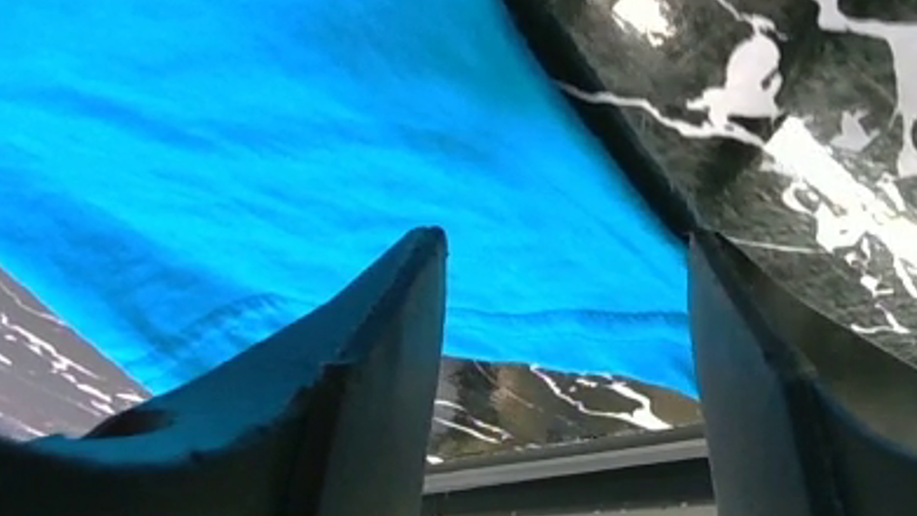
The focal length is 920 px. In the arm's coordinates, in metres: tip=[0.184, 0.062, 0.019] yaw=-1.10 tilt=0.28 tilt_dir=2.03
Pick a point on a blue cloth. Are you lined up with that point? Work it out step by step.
Blue cloth: at (160, 45)
Spot straight below the gripper: (582, 191)
Offset right in the picture: about -0.072 m
Offset up in the picture: about 0.019 m
Picture right, in the arm's axes = (cos(yaw), sin(yaw)) = (cos(-1.10), sin(-1.10)) = (0.454, -0.891)
Picture up, in the arm's axes = (-sin(yaw), cos(yaw)) = (0.891, 0.454)
Move = offset right * picture right + offset up * picture up = -0.072 * (0.454, -0.891) + 0.019 * (0.891, 0.454) = (-0.016, 0.073) m
New position = tip + move = (0.184, 0.062) + (-0.016, 0.073) = (0.168, 0.135) m
Length of the move = sqrt((-0.016)^2 + 0.073^2) = 0.075 m
Lined up (within 0.02 m)? 0.075 >= 0.02, so no
